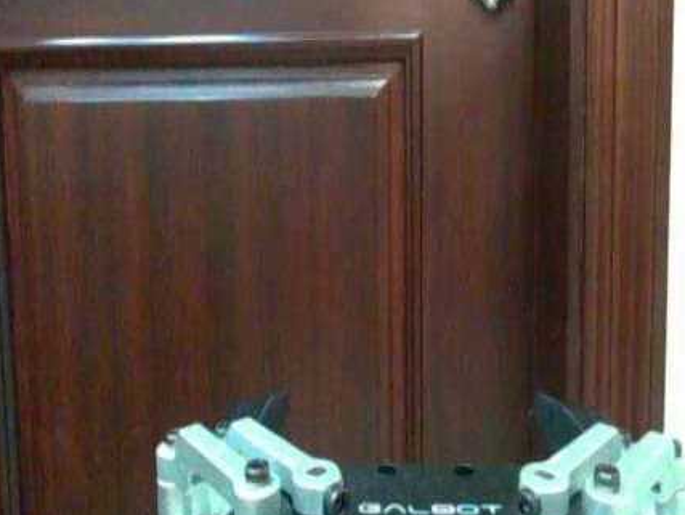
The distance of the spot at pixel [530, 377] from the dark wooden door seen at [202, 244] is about 34.9 centimeters.
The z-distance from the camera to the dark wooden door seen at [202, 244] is 54.8 centimeters.
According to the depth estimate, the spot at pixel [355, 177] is 53.0 centimeters from the camera.
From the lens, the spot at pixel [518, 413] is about 53.7 centimeters away.
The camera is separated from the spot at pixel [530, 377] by 52.2 centimeters.
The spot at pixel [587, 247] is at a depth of 41.7 centimeters.
